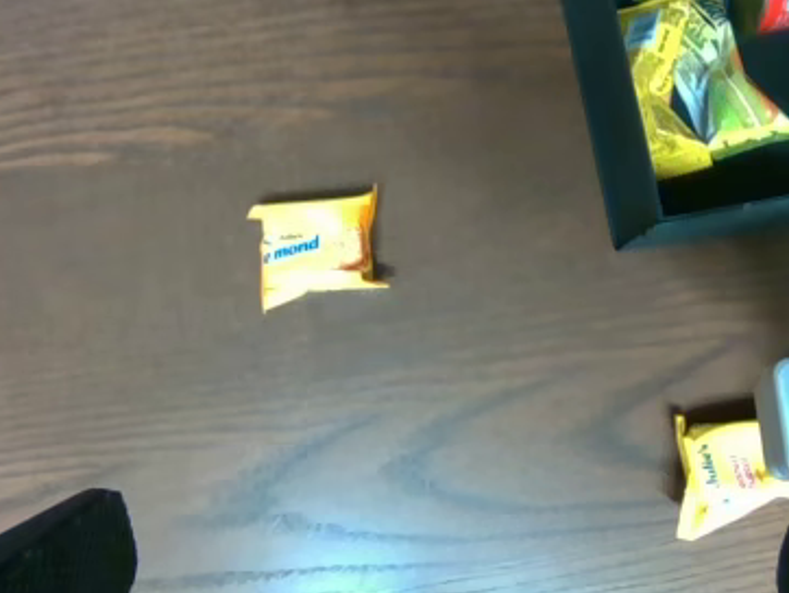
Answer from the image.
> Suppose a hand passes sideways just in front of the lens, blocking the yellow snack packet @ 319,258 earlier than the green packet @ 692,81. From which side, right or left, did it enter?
left
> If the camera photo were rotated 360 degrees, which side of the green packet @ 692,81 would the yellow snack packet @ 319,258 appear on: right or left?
left
